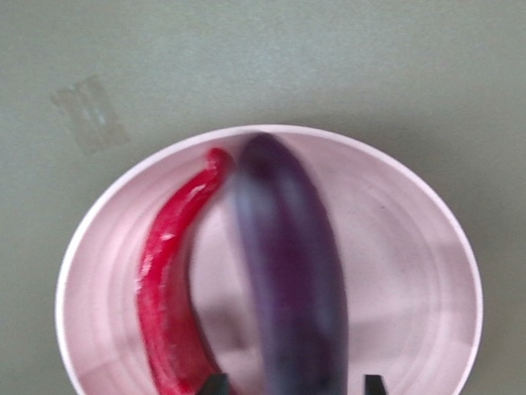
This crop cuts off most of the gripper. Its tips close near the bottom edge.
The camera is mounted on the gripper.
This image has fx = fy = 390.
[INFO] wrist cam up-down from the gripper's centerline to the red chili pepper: 0.6 centimetres up.
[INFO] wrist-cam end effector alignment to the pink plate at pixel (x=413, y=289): 5.9 centimetres right / 3.6 centimetres up.
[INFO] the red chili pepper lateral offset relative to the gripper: 5.4 centimetres left.
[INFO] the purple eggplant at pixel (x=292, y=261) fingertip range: 5.7 centimetres.
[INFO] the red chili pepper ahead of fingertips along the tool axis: 1.9 centimetres.
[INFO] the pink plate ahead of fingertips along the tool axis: 4.2 centimetres.
